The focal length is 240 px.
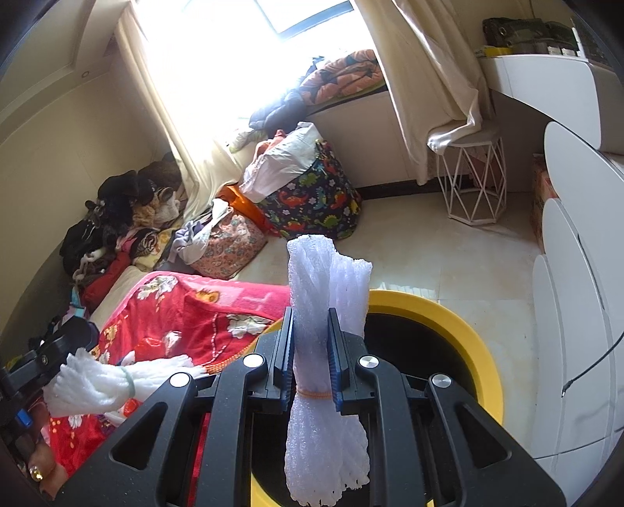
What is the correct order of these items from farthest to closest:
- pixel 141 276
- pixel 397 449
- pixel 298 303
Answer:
pixel 141 276 → pixel 298 303 → pixel 397 449

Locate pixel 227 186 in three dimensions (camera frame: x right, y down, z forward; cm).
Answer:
(-60.5, -51.1, 162.9)

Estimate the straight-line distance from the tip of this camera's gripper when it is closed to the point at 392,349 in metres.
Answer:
0.18

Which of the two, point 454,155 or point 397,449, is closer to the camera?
point 397,449

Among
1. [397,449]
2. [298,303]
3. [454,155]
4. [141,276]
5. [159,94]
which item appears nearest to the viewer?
[397,449]

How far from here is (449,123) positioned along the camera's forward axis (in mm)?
825

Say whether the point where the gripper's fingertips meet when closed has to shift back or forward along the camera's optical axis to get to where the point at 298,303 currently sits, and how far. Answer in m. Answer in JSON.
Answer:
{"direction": "back", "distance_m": 0.019}

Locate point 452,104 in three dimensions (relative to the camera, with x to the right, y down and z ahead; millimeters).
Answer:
(616, -659, 745)

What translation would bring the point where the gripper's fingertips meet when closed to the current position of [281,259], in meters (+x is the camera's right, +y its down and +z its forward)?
(-0.181, -0.018, 1.335)

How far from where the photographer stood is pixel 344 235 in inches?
51.72

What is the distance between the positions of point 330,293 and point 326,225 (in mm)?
1156

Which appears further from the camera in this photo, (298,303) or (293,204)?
(293,204)

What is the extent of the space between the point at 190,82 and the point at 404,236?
2019 mm

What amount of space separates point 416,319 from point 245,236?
1.46m

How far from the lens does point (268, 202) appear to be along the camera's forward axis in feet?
4.03

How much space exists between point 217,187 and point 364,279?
1786mm

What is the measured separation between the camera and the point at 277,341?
0.09 meters

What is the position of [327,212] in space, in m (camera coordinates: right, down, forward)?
(0.088, -0.223, 1.217)

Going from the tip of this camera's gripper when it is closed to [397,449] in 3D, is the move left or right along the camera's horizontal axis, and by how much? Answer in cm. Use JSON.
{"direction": "right", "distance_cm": 2.1}

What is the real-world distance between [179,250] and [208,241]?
8.94 inches

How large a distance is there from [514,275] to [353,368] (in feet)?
3.14

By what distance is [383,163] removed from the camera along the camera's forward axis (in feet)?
4.22

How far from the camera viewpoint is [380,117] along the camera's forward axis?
1088 mm

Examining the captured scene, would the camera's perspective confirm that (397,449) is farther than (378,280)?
No

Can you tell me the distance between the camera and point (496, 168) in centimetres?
81.7

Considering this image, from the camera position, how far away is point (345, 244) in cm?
129.1

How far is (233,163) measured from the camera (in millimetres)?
1643
